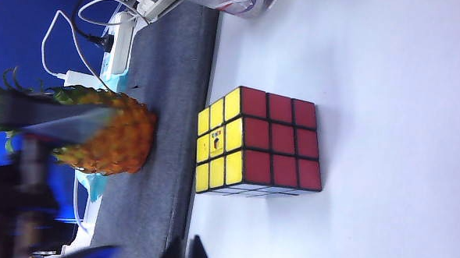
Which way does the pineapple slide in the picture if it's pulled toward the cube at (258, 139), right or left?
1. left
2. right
2
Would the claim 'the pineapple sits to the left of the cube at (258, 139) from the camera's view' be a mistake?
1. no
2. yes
1
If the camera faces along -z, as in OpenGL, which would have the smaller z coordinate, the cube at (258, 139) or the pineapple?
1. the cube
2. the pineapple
2
